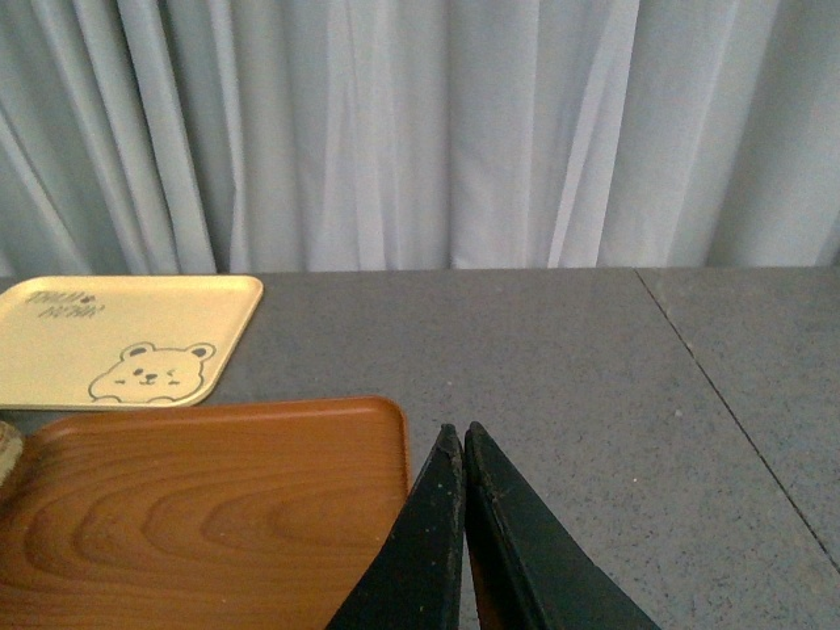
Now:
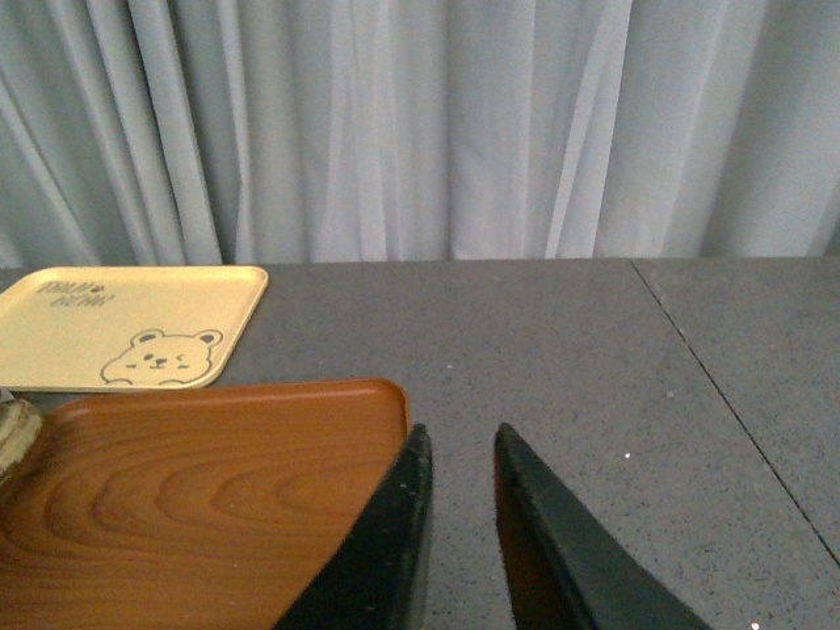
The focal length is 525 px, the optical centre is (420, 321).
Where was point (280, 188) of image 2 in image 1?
[275, 195]
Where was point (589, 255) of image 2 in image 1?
[593, 264]
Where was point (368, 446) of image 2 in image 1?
[365, 470]
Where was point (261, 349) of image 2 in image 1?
[255, 364]
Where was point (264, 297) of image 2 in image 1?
[259, 308]
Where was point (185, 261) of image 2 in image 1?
[178, 271]
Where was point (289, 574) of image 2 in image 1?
[281, 610]
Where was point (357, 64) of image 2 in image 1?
[355, 69]
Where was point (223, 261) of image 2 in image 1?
[217, 271]
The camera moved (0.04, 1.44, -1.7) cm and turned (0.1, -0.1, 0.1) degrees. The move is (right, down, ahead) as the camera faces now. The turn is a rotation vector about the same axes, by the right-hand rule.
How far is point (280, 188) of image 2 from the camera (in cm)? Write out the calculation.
In image 1: (275, 195)
Lens distortion: small
With the camera's turn undone = (275, 195) rotated by (-0.1, 0.1, -0.1) degrees = (276, 196)
Disparity in y = 196 - 188 = 8 px, too small to triangulate
Estimated depth ≈ 63.6 cm
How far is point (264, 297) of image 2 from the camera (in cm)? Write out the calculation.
In image 1: (259, 308)
Lens distortion: small
With the camera's turn undone = (259, 308) rotated by (-0.1, 0.1, -0.1) degrees = (260, 309)
Disparity in y = 309 - 297 = 12 px
Pixels from centre = 309 - 321 = -12 px
Depth = (focal length × move down - pixels from centre × move ahead) / disparity = (525 × 1.44 - (-12) × (-1.7)) / 12 = (756 - 20.4) / 12 = 735.6 / 12 = 61.3 cm
